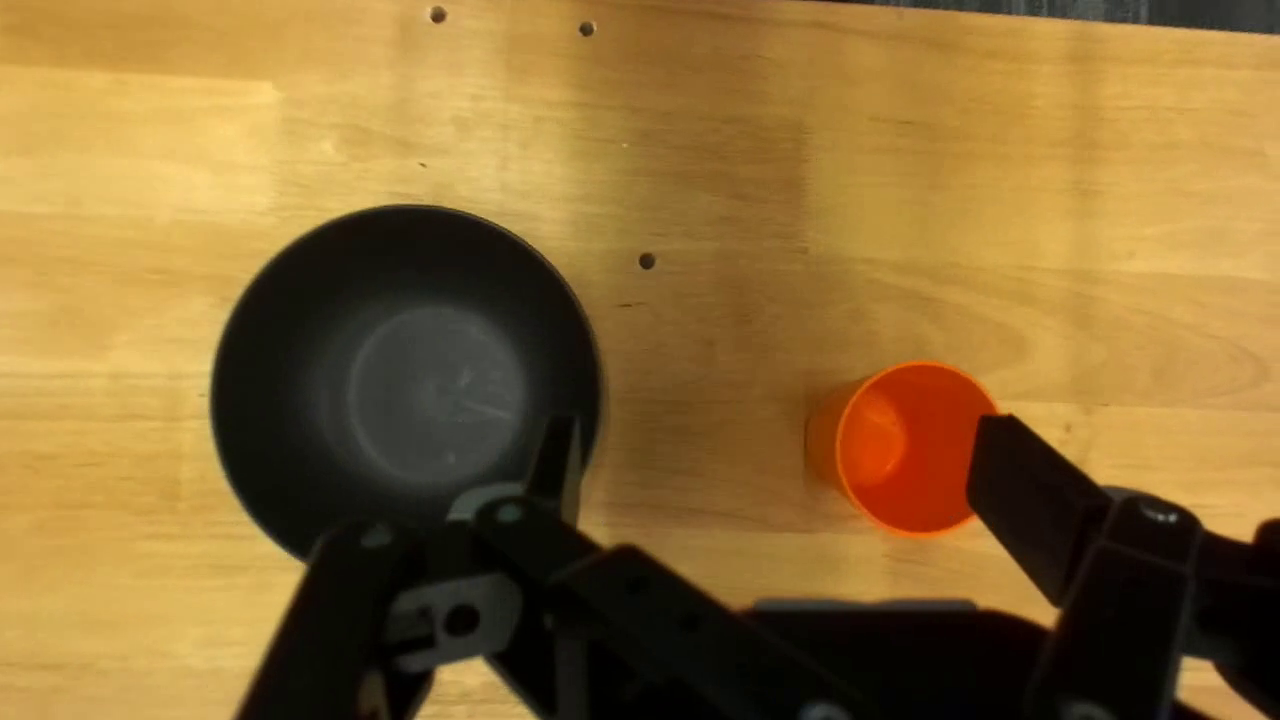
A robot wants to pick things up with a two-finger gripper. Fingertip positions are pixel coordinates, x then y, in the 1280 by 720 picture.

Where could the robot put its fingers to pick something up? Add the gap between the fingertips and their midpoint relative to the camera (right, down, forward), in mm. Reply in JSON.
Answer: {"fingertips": [[415, 319], [429, 197]], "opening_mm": 60, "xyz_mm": [-108, -51, 358]}

